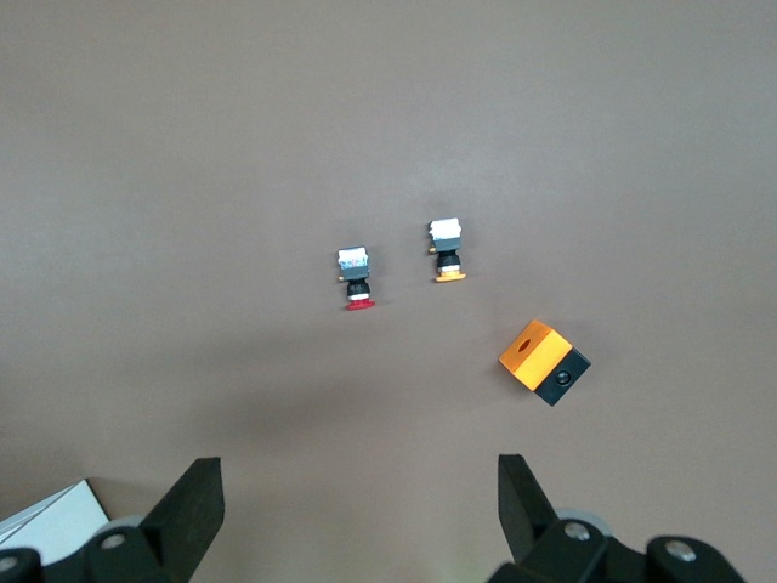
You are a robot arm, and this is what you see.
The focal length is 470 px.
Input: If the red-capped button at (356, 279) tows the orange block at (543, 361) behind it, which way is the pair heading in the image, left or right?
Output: left
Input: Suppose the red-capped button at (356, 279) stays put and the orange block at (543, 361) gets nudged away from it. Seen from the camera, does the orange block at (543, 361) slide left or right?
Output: right
